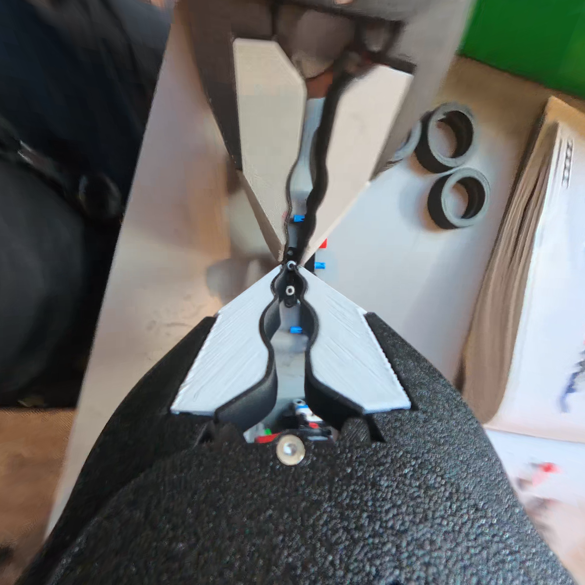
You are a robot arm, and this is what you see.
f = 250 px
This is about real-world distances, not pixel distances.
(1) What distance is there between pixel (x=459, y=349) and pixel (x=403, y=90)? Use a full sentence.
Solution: Taking depth into account, pixel (x=459, y=349) and pixel (x=403, y=90) are 203 mm apart.
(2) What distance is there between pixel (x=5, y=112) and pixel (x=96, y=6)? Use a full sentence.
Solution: Taking depth into account, pixel (x=5, y=112) and pixel (x=96, y=6) are 220 mm apart.
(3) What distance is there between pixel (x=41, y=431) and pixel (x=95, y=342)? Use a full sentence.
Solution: Taking depth into account, pixel (x=41, y=431) and pixel (x=95, y=342) are 1007 mm apart.
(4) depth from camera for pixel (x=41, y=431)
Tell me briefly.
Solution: Pixel (x=41, y=431) sits 788 mm from the camera.
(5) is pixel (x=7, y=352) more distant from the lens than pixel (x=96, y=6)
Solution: No.
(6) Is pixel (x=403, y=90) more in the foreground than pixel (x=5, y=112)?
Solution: Yes.
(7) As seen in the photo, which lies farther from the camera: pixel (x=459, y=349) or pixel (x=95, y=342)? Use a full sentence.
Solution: Depth comparison of pixel (x=459, y=349) and pixel (x=95, y=342): the farther is pixel (x=459, y=349).
